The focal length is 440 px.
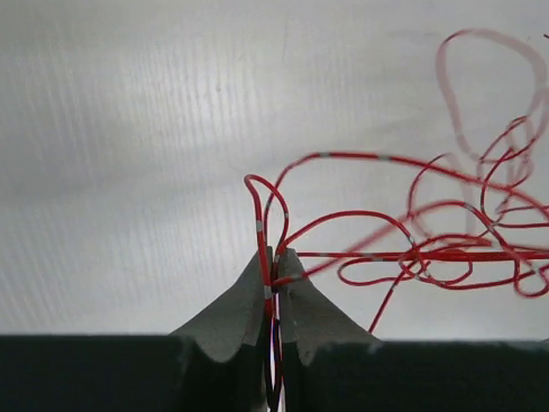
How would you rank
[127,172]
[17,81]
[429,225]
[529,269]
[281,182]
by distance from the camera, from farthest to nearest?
[529,269] → [429,225] → [281,182] → [127,172] → [17,81]

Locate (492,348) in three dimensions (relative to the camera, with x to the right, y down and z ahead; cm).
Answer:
(1.6, 1.1, 3.3)

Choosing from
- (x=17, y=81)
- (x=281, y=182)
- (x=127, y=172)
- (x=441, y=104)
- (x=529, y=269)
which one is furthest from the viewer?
(x=529, y=269)

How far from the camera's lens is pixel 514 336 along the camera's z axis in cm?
35.5

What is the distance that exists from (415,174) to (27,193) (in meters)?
0.211

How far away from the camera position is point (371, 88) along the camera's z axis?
24.2 cm

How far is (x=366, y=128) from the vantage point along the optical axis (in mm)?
248

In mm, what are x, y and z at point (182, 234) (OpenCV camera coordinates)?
(-47, 14, 225)

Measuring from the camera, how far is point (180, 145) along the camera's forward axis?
8.36 inches

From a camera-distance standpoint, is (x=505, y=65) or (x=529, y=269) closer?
(x=505, y=65)

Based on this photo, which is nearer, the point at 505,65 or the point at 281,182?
the point at 281,182

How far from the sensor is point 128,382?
0.031 m

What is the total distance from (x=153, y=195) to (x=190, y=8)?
0.088m

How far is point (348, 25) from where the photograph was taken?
0.228m

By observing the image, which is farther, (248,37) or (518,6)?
(518,6)

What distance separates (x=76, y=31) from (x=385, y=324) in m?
0.247

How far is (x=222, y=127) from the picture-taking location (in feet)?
0.714

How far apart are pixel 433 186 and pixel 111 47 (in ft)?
0.659

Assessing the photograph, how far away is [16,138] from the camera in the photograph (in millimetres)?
186

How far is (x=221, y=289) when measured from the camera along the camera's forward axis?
24.2 centimetres

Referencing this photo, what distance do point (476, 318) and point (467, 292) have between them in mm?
28

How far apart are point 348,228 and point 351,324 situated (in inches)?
7.14

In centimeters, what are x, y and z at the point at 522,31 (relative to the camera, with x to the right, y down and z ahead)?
(15.5, -10.9, 27.2)
